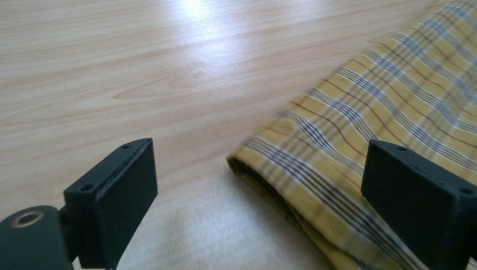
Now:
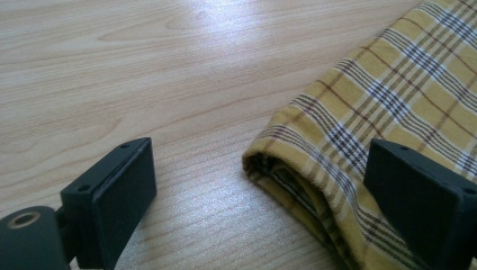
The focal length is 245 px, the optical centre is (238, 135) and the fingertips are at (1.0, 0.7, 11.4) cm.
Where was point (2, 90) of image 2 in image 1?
[36, 145]
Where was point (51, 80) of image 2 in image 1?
[75, 134]
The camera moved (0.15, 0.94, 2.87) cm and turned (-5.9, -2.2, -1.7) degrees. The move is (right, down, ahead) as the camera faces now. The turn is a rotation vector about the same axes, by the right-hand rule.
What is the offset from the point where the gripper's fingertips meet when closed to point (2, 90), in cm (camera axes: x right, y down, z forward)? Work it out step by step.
Same point in image 1: (36, 145)
Lens distortion: small
Corrected for the turn = (36, 145) rotated by (5.9, 2.2, 1.7) degrees = (51, 114)
Parallax in x = 51 - 2 = 49 px
Pixels from centre = 51 - 238 = -187 px
Depth = (focal length * move right - pixels from centre * move ahead) / parallax = (245 * 0.15 - (-187) * 2.87) / 49 = (36.75 - (-536.69)) / 49 = 573.44 / 49 = 11.7 cm
Right of the camera = (x - centre x) * depth / focal length = (2 - 238) * 11.7 / 245 = -11.3 cm
Down from the camera = (y - centre y) * depth / focal length = (90 - 135) * 11.7 / 245 = -2.1 cm
Offset = (right, down, depth) - fingertips = (-11.3, -2.1, 11.7) - (1.0, 0.7, 11.4) = (-12.3, -2.8, 0.3) cm
Would the fingertips close on that exact spot? no
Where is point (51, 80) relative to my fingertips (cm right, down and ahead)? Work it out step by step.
Same point in image 1: (75, 134)
Lens distortion: small
Corrected for the turn = (75, 134) rotated by (5.9, 2.2, 1.7) degrees = (88, 104)
Parallax in x = 88 - 51 = 37 px
Pixels from centre = 88 - 238 = -150 px
Depth = (focal length * move right - pixels from centre * move ahead) / parallax = (245 * 0.15 - (-150) * 2.87) / 37 = (36.75 - (-430.5)) / 37 = 467.25 / 37 = 12.6 cm
Right of the camera ≈ -9.8 cm
Down from the camera ≈ -2.9 cm
Offset = (right, down, depth) - fingertips = (-9.8, -2.9, 12.6) - (1.0, 0.7, 11.4) = (-10.8, -3.6, 1.2) cm
Would the fingertips close on that exact spot? no
